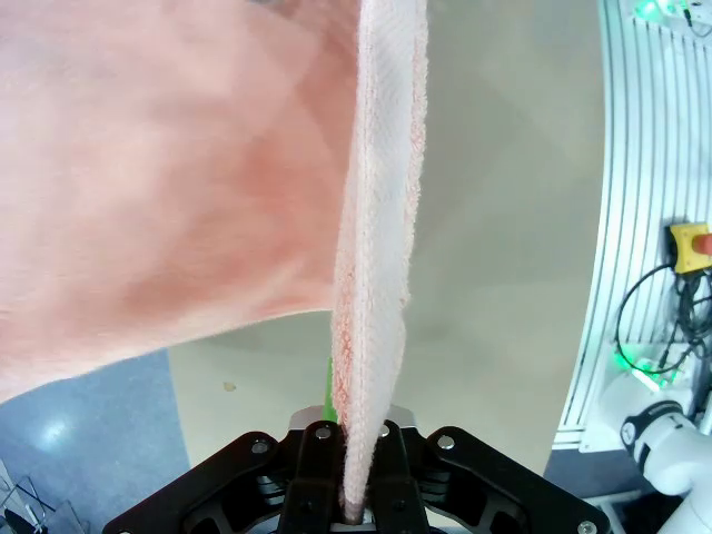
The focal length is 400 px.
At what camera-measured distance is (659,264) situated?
584 millimetres

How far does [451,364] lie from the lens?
519 millimetres

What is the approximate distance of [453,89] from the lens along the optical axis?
43.7cm

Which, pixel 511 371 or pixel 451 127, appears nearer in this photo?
pixel 451 127

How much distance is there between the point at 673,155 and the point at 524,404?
51.2 centimetres

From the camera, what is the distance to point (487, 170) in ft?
1.493

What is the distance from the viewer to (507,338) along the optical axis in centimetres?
50.2

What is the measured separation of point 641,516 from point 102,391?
294.0 centimetres

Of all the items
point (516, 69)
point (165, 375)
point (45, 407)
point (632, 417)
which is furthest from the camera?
point (45, 407)

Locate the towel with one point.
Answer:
(378, 223)

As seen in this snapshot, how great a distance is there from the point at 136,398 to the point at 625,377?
1.939m

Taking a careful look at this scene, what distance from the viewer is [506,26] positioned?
1.335 ft

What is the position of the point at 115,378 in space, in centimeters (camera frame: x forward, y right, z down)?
(167.6, -116.8, 51.2)

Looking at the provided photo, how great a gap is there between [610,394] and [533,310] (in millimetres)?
335

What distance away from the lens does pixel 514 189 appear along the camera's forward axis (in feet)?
1.497

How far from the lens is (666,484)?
1.352 feet

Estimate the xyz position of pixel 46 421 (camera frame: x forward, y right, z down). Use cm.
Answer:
(186.5, -193.0, 92.1)

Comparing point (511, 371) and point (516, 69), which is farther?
point (511, 371)
